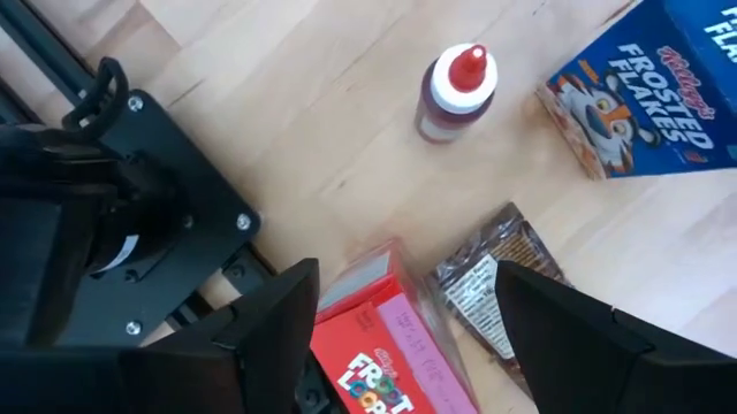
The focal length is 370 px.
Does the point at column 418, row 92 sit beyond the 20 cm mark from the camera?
Yes
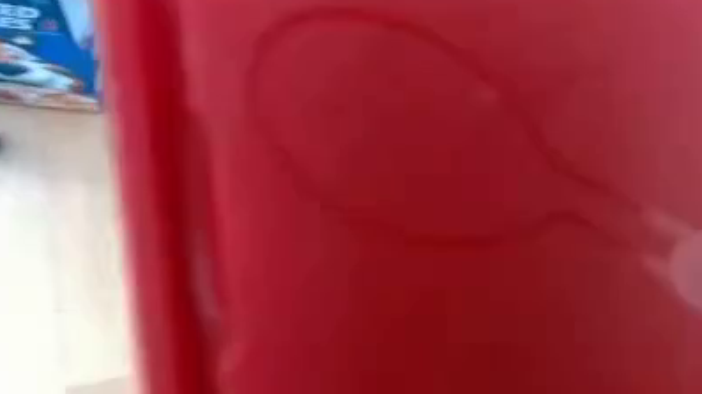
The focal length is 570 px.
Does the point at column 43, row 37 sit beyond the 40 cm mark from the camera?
No
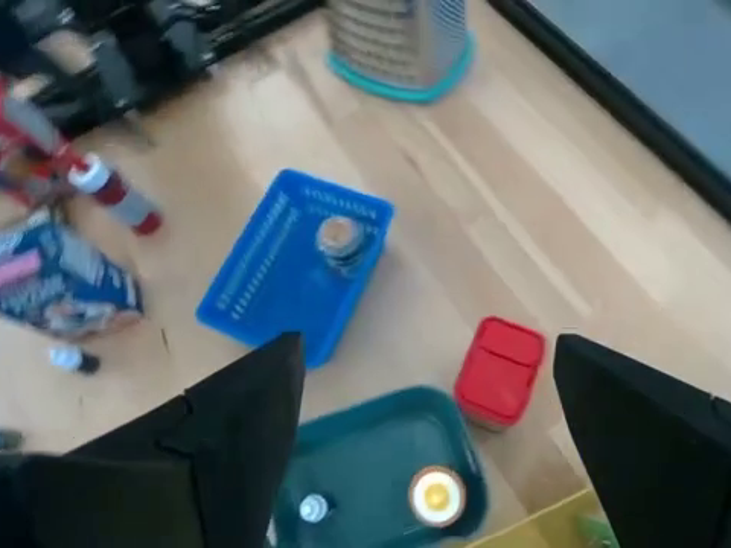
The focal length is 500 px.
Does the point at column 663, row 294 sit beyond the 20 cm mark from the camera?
Yes
